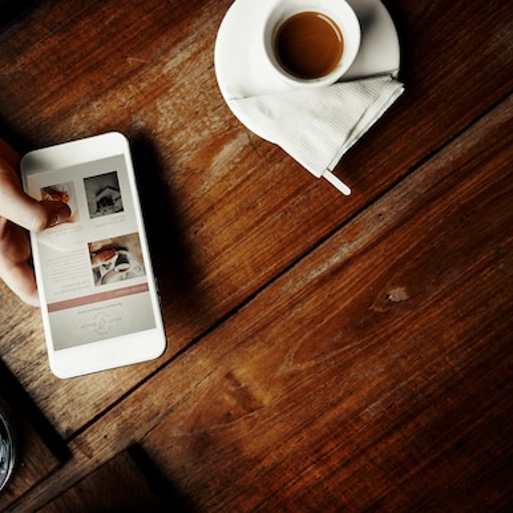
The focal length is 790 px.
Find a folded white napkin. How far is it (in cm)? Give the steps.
Position in the image: (322, 120)
Edge pixels: (259, 132), (402, 93)
Span in the image = √((402 - 259)² + (132 - 93)²) = 148 px
Actual span ≈ 9.5 cm
Depth = focal length × actual span / span in the image = 790 × 9.5 / 148 = 50.7 cm
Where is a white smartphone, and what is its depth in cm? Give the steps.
Position in the image: (93, 258)
Edge pixels: (80, 141), (106, 367)
Span in the image = √((106 - 80)² + (367 - 141)²) = 227 px
Actual span ≈ 15.1 cm
Depth = focal length × actual span / span in the image = 790 × 15.1 / 227 = 52.6 cm
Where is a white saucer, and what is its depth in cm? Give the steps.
Position in the image: (251, 17)
Edge pixels: (215, 56), (390, 13)
Span in the image = √((390 - 215)² + (56 - 13)²) = 180 px
Actual span ≈ 11.8 cm
Depth = focal length × actual span / span in the image = 790 × 11.8 / 180 = 51.8 cm
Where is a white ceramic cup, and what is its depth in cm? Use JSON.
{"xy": [319, 7], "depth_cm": 50.5}
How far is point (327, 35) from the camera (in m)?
0.511
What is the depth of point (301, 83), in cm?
49.6
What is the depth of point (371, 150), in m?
0.527
